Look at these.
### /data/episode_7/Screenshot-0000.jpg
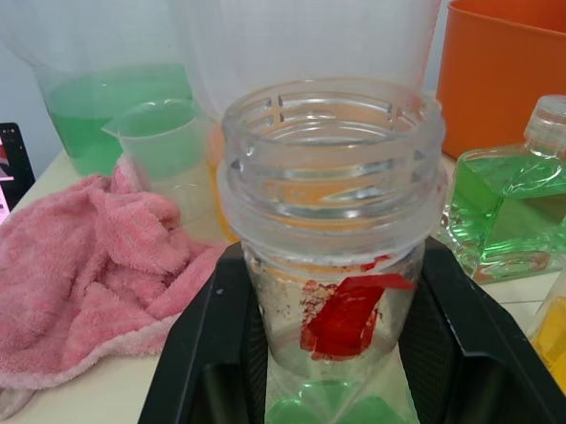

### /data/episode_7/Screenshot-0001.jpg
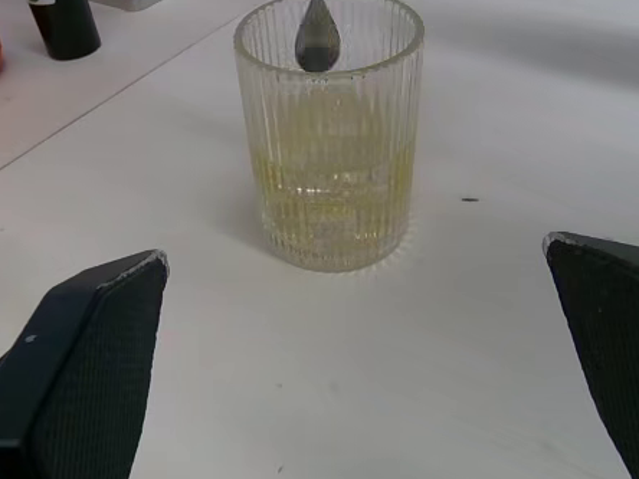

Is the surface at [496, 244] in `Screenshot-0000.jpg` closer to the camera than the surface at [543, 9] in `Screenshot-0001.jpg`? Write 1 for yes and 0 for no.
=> 1
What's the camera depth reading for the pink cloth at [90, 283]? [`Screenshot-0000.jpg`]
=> Approximately 26.2 centimeters
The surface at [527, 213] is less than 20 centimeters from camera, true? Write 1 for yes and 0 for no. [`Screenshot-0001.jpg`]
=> 0
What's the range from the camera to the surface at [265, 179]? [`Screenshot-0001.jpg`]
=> Approximately 22.0 centimeters
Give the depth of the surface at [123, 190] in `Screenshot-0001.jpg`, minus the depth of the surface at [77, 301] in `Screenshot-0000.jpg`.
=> 4.1 centimeters
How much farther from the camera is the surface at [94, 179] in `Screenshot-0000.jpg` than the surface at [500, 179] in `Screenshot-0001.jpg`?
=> 7.2 centimeters
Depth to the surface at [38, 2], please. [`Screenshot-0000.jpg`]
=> Approximately 28.8 centimeters
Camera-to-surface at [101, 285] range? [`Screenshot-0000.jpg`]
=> Approximately 26.2 centimeters
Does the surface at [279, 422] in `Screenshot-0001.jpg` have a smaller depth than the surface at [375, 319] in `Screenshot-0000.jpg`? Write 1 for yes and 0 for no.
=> 0
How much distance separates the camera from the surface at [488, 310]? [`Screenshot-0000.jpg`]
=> Approximately 6.1 centimeters
